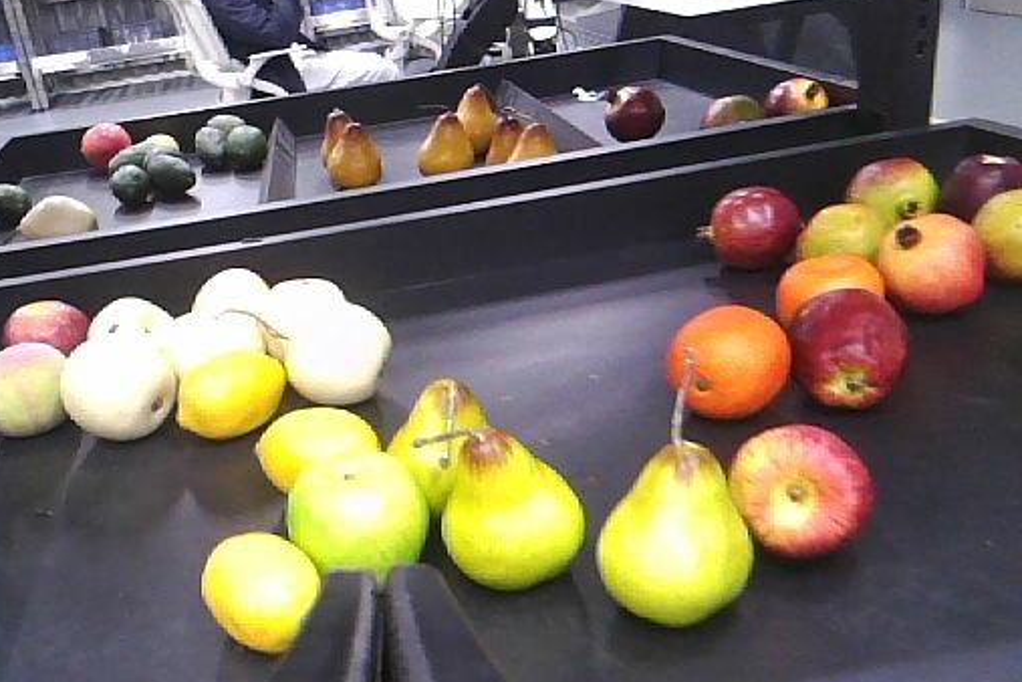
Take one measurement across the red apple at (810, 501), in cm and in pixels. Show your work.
Real size ≈ 6.7 cm
Endpoints: (768, 431), (838, 547)
Apparent size = √((838 − 768)² + (547 − 431)²) = 135 px
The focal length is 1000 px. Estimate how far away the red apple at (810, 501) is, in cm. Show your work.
Depth = focal length × real size ÷ apparent size = 1000 × 6.7 ÷ 135 = 49.6 cm
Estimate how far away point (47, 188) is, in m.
1.612
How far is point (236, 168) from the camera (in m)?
1.584
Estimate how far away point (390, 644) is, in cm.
9.9
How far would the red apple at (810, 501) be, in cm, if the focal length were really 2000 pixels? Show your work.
Depth = focal length × real size ÷ apparent size = 2000 × 6.7 ÷ 135 = 99.3 cm
